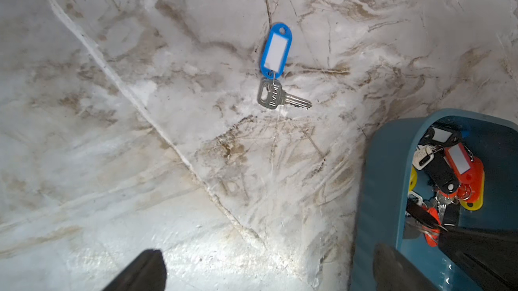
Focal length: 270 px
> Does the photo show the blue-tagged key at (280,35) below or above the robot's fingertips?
above
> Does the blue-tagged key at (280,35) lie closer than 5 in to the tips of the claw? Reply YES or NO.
NO
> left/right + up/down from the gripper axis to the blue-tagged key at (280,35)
0.4 in to the right and 1.5 in up
